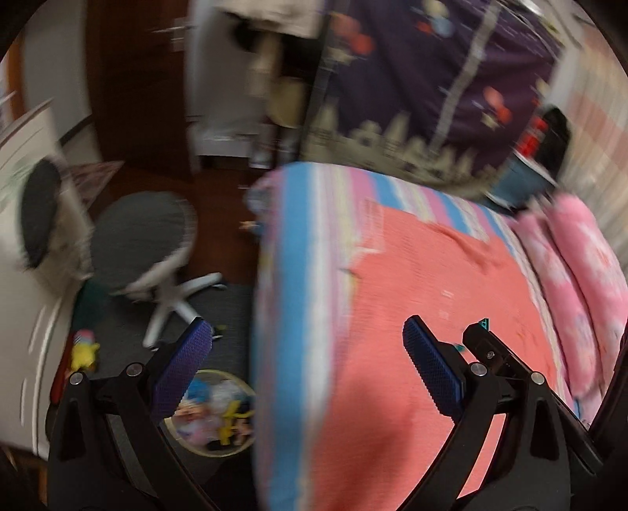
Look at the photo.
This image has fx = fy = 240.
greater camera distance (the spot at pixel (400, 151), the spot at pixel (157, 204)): The spot at pixel (400, 151)
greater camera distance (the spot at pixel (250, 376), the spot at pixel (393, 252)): The spot at pixel (250, 376)
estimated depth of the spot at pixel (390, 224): 21 in
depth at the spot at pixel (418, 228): 21 in
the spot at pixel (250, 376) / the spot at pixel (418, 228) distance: 28 in
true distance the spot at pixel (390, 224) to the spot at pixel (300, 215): 8 in
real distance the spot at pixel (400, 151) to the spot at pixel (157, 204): 41 in
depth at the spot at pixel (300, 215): 20 in
